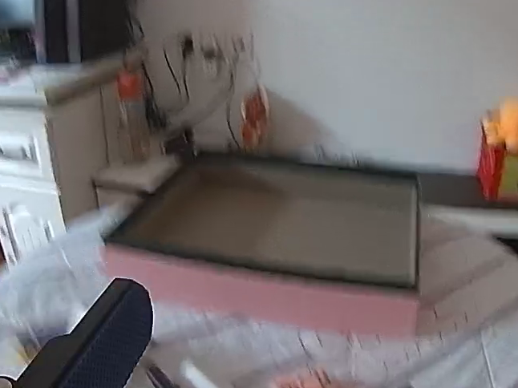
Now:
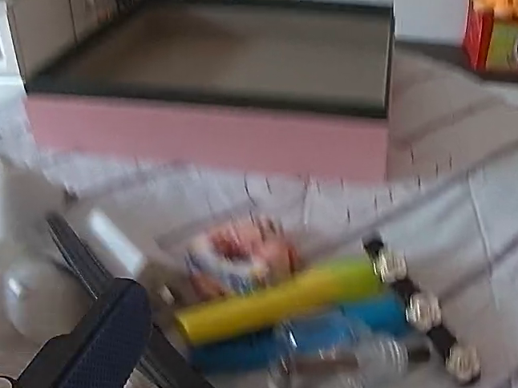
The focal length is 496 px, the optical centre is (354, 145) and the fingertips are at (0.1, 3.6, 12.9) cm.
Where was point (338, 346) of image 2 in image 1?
out of view
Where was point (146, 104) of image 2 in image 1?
[210, 267]
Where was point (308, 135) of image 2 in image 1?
[353, 303]
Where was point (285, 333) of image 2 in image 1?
out of view
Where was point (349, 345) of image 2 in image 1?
out of view
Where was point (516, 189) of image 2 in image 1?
out of view
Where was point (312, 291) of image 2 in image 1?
out of view
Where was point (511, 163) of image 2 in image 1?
[515, 319]
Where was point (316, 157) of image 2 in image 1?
[356, 317]
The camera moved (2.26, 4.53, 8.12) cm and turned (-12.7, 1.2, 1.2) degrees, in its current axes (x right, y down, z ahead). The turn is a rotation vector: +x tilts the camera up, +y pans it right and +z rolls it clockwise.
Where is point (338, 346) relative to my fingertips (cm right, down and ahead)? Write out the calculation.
Match in image 1: out of view, so can't triangulate
Estimated depth ≈ 20.4 cm
Right of the camera ≈ -0.7 cm
Down from the camera ≈ 8.8 cm
Offset = (right, down, depth) - fingertips = (-0.7, 8.8, 20.4) - (0.1, 3.6, 12.9) = (-0.8, 5.2, 7.5) cm
Would closing now pinch that exact spot? no
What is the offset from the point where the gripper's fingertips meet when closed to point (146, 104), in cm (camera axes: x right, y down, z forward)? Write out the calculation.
Match in image 1: (210, 267)
Lens distortion: too large to triangulate
Estimated depth ≈ 31.7 cm
Right of the camera ≈ -14.2 cm
Down from the camera ≈ -2.8 cm
Offset = (right, down, depth) - fingertips = (-14.2, -2.8, 31.7) - (0.1, 3.6, 12.9) = (-14.3, -6.4, 18.8) cm
Would closing now pinch that exact spot? no
